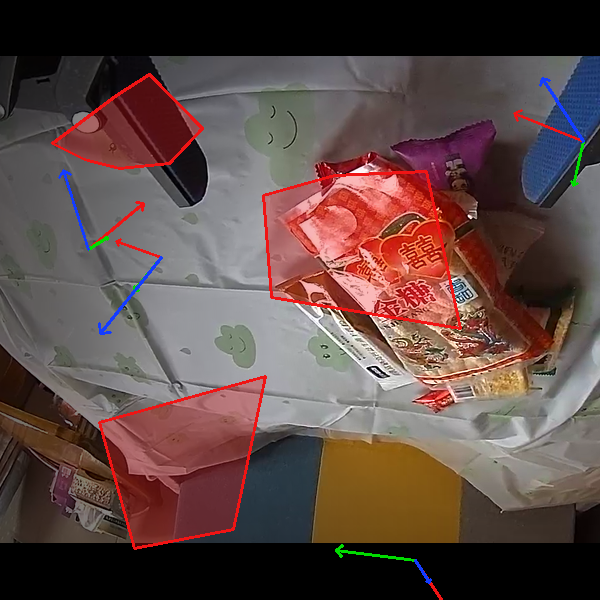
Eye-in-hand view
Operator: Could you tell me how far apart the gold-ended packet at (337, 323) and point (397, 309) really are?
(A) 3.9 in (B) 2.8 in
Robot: A
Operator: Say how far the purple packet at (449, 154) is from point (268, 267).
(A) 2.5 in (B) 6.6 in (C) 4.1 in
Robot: B
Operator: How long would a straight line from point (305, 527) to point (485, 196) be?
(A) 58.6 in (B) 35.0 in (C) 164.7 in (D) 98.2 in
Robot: B
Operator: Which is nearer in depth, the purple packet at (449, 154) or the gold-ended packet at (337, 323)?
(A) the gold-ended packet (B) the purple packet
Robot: B
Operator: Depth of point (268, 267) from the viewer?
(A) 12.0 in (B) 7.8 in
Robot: A
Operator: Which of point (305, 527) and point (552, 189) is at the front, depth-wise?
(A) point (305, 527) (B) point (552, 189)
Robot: B
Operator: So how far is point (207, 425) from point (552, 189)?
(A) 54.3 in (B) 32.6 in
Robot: B
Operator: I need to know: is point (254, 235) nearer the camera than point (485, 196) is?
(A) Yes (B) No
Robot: B
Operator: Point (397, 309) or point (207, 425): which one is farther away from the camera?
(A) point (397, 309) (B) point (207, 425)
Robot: B
